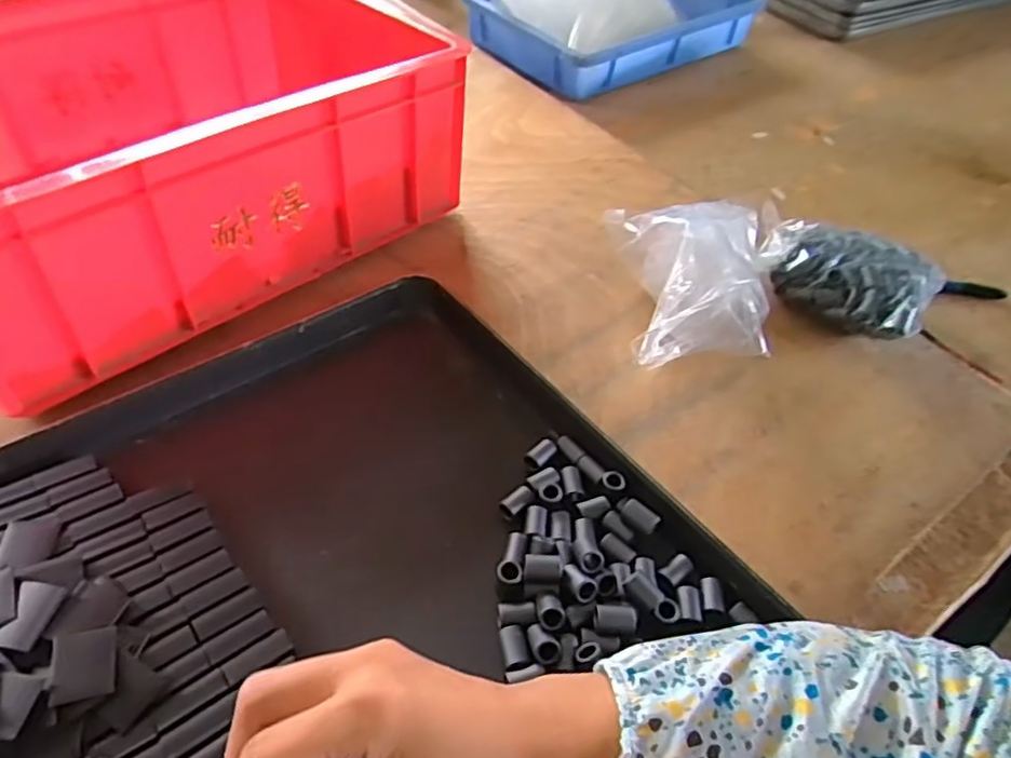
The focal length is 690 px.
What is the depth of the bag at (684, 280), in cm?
54.8
